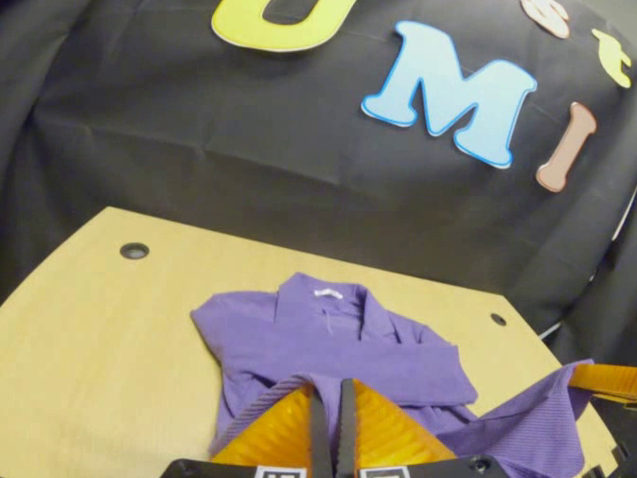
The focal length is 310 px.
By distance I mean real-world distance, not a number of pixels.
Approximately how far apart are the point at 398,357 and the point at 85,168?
0.962 m

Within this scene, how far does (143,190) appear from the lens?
2.321 feet

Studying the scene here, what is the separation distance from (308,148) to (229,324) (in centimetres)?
46.4

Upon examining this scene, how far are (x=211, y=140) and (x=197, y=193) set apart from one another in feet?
0.507

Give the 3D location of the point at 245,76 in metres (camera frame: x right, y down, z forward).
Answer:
(-0.173, -0.431, 0.597)

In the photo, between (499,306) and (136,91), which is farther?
(499,306)

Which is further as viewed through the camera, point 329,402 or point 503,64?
point 503,64

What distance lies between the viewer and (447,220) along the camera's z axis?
29.73 inches

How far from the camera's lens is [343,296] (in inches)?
23.69

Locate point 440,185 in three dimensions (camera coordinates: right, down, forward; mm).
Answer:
(304, -154, 705)

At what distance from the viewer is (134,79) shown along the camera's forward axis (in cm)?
58.0

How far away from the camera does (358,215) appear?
0.741m

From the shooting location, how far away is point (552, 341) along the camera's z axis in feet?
2.927

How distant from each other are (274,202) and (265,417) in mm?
651

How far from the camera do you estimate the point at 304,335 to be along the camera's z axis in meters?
0.456

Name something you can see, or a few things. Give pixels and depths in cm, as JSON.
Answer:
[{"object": "purple garment", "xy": [333, 347], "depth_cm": 43.8}, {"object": "black cloth wall", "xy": [295, 146], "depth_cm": 66.4}, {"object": "tabletop", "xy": [87, 362], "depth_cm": 28.0}]

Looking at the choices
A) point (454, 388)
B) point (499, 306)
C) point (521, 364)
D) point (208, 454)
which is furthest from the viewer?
point (499, 306)

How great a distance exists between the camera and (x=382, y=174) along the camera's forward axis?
0.691 meters
